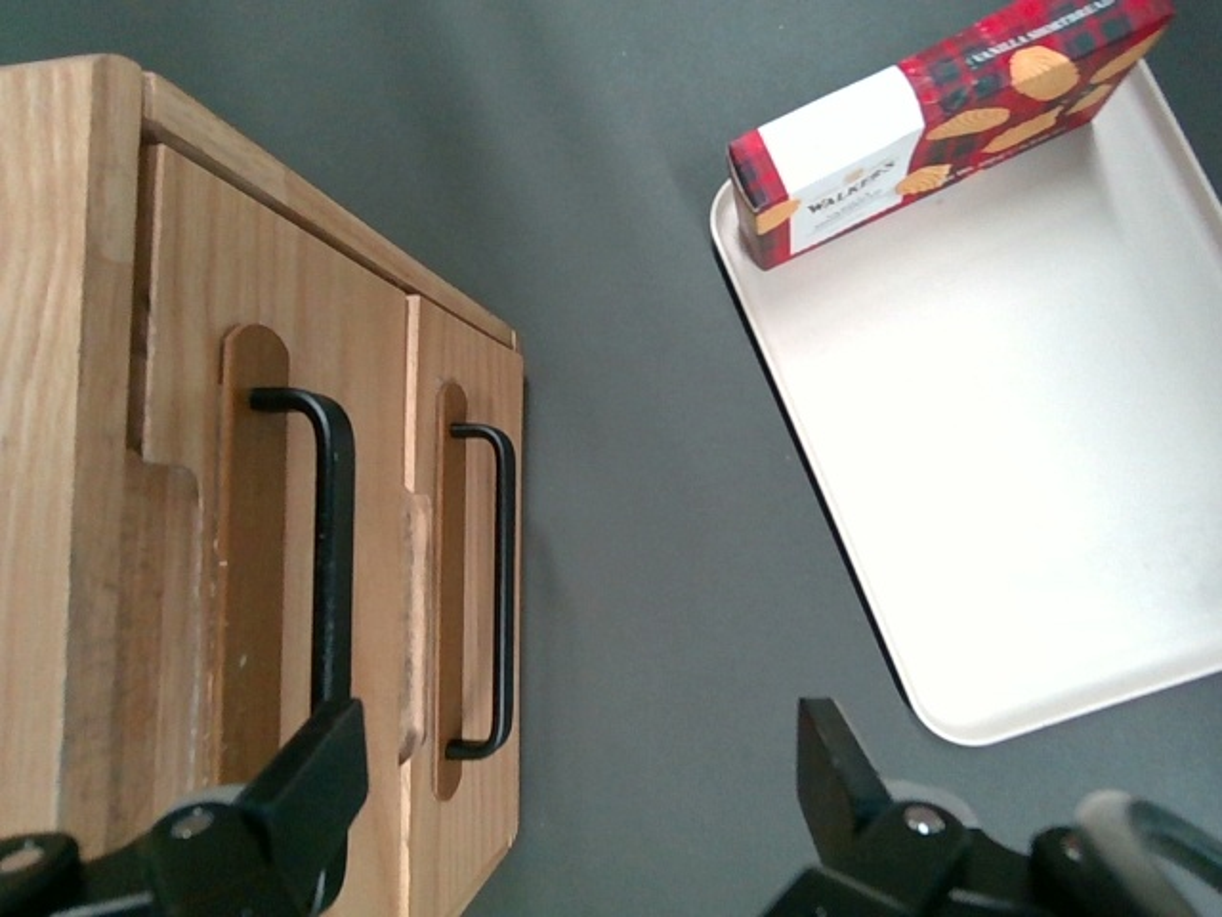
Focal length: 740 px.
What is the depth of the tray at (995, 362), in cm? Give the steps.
Real size ~ 32.1 cm
Opposite edges: (955, 185), (1119, 700)
Size in pixels = sqrt((1119 - 955)**2 + (700 - 185)**2) = 540 px
Depth = focal length * real size / size in pixels = 740 * 32.1 / 540 = 44.0 cm
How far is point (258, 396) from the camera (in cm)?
23.3
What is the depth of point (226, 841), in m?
0.095
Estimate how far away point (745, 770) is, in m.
0.465
